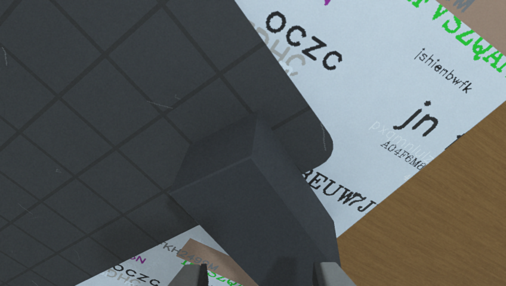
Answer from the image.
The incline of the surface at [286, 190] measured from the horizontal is 90 degrees.
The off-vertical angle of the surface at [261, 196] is 90 degrees.
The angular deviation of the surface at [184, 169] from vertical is 0 degrees.
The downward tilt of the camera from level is 56 degrees.
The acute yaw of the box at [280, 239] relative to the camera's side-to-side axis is 58 degrees.
